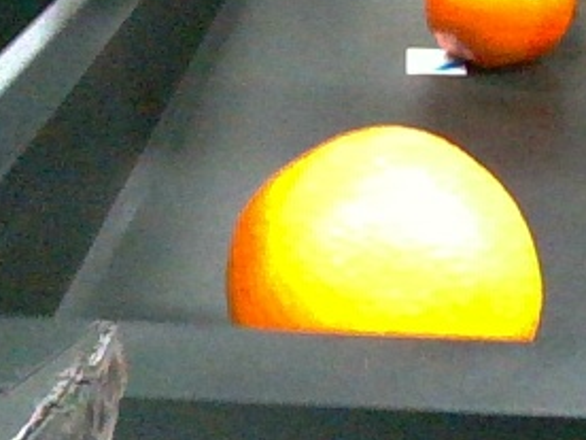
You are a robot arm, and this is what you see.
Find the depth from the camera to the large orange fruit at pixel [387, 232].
Its depth is about 0.221 meters.
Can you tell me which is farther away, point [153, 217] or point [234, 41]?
Point [234, 41] is further away.
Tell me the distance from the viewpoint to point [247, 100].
Its depth is about 0.464 meters.
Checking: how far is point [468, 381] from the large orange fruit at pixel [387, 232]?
0.052 meters or so.
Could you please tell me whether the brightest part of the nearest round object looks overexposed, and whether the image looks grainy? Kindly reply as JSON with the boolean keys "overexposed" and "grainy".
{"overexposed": true, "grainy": true}
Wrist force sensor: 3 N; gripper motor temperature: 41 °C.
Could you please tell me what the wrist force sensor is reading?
The wrist force sensor is reading 3 N.
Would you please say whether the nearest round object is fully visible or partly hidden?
Partly hidden at the bottom
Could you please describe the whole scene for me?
Two round, orange-coloured objects that look like fruit are on a dark grey surface, with the nearer one lit to a bright yellow and partly hidden behind a grey edge. A small white piece with a dark blue mark lies beside the farther one. A rough, greyish, pointed object juts in at the lower left corner.
